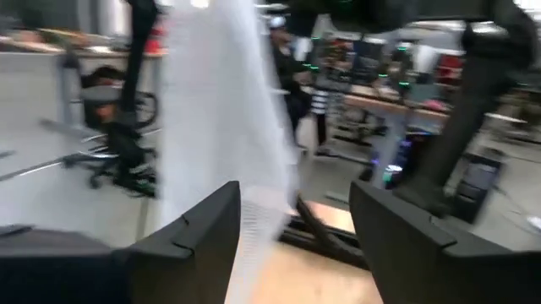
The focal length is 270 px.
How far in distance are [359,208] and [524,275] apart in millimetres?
55

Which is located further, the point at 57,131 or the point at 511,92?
the point at 57,131

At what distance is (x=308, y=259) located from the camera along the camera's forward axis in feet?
1.602

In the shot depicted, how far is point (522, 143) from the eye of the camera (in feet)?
12.319

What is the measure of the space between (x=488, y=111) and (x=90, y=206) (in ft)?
6.070

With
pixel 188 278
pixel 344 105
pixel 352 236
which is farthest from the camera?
pixel 344 105

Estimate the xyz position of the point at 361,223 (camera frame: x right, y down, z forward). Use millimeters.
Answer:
(31, 25, 94)

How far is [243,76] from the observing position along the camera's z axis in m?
0.143

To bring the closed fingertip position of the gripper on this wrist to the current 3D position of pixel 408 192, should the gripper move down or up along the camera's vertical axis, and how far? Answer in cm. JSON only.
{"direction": "down", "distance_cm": 5.0}

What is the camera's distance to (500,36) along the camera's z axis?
1.166ft

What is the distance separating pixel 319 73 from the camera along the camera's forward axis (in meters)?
2.006

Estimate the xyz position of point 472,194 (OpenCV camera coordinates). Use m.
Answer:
(1.505, 0.333, 2.010)

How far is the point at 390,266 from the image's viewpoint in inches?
3.02

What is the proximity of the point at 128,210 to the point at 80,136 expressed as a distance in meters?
1.238

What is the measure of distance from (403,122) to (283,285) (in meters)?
1.615

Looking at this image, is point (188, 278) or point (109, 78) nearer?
point (188, 278)

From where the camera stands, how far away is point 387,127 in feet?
6.025

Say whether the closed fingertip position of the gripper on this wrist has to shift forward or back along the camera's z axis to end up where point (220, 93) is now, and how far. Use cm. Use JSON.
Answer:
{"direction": "forward", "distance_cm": 3.6}

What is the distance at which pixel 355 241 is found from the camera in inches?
20.70

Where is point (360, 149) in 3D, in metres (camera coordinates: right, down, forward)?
(1.038, -0.009, 3.129)

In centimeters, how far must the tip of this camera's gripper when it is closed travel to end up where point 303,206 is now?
39.7

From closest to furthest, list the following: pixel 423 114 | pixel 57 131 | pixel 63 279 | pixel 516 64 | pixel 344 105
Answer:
1. pixel 63 279
2. pixel 516 64
3. pixel 423 114
4. pixel 344 105
5. pixel 57 131

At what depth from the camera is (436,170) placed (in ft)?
1.371

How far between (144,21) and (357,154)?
2.747 m

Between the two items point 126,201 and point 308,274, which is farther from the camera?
point 126,201

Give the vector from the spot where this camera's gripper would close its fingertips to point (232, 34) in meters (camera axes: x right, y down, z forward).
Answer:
(-0.030, -0.077, 0.030)

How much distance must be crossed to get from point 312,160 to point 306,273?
89.44 inches
